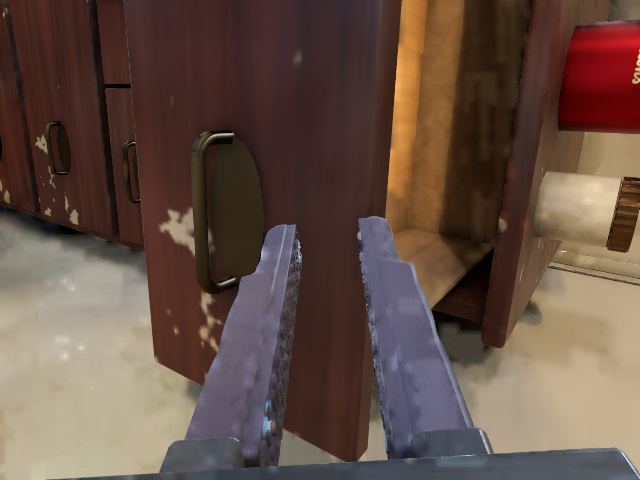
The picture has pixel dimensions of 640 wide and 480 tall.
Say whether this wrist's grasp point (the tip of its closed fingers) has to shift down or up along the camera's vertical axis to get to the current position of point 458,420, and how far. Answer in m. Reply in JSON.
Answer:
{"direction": "down", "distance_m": 0.031}

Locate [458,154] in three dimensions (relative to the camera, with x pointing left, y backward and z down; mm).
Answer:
(-185, -586, -114)

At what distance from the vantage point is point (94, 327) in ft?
1.769

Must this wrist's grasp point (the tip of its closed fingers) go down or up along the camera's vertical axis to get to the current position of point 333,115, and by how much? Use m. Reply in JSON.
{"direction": "up", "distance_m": 0.054}

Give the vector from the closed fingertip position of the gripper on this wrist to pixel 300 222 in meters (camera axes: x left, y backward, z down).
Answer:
(0.013, -0.046, -0.009)

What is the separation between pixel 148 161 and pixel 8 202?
0.822 meters

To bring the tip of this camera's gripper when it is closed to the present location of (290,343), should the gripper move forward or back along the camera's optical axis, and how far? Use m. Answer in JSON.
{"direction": "back", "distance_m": 0.049}

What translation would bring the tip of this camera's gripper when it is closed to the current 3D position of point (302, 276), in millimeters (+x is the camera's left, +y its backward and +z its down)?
(12, -53, 18)

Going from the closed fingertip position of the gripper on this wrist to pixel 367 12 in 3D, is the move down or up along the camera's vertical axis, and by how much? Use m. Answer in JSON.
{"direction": "up", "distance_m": 0.090}

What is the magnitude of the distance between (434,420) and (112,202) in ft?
2.334

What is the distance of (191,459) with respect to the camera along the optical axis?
7.1 cm

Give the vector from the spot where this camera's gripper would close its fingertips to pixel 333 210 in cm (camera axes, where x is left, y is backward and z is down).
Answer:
(-0.3, -3.3, -1.4)

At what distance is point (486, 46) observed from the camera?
539 mm

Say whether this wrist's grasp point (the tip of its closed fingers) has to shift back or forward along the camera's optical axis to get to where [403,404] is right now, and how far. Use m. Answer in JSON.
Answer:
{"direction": "back", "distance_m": 0.087}

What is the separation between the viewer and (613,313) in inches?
24.67

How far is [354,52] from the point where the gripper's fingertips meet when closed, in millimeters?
78

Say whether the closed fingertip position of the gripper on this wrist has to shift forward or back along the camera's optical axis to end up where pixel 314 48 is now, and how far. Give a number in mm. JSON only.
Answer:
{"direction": "forward", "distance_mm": 21}

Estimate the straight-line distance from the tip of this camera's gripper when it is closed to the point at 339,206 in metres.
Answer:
0.035

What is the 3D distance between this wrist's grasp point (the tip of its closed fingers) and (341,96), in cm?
6.4

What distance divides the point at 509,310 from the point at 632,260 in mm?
517
